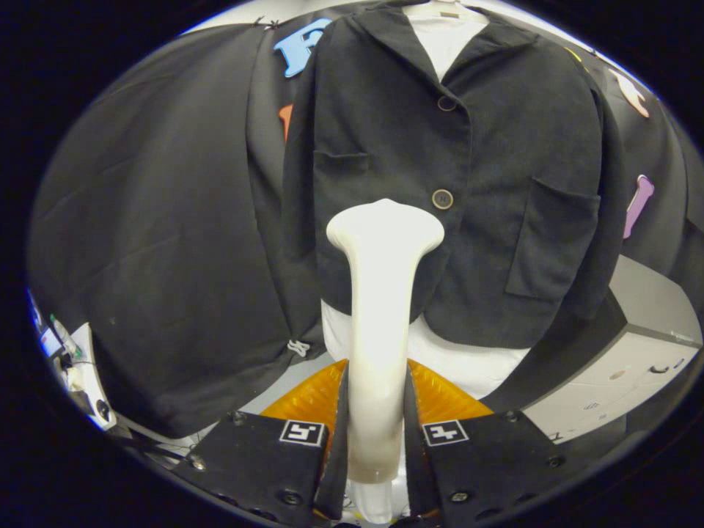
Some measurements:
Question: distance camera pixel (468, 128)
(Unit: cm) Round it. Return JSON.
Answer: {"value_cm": 18}

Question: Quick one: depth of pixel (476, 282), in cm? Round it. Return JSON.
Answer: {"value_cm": 23}

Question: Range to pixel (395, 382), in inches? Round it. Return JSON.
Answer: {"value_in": 4}

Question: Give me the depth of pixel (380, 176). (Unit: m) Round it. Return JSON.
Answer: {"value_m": 0.24}

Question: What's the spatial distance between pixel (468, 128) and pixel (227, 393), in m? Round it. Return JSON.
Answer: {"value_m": 1.48}

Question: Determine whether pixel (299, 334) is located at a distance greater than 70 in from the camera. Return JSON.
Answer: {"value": false}

